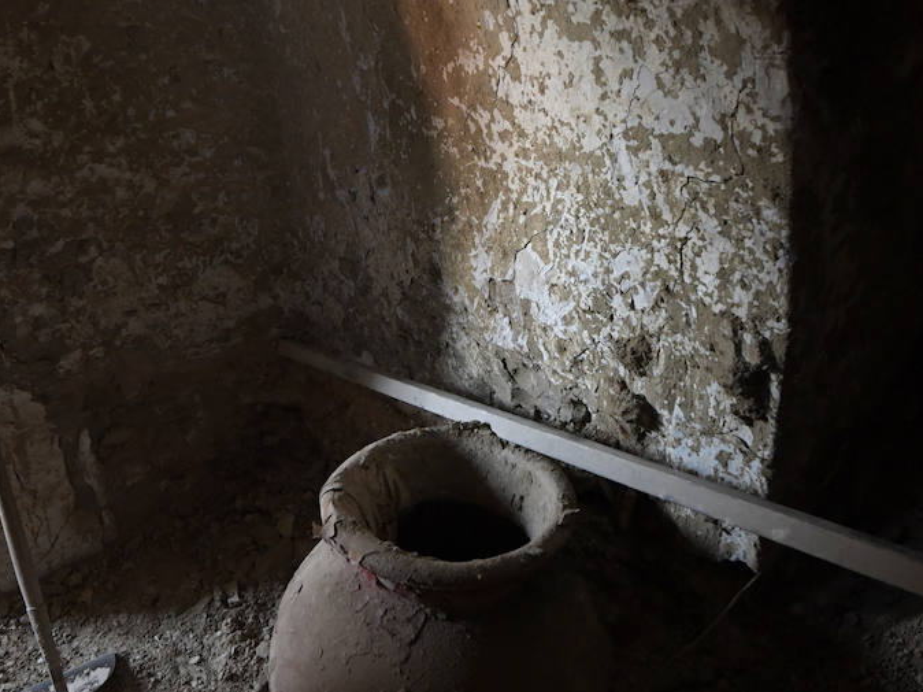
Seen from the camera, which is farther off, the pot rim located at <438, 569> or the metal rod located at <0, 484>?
the metal rod
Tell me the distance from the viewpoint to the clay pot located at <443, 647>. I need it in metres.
1.886 metres
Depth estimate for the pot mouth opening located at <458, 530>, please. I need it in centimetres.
226.7 centimetres
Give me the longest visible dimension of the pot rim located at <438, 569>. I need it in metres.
0.427 metres
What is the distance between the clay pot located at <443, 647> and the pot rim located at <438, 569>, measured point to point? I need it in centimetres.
13.9 centimetres
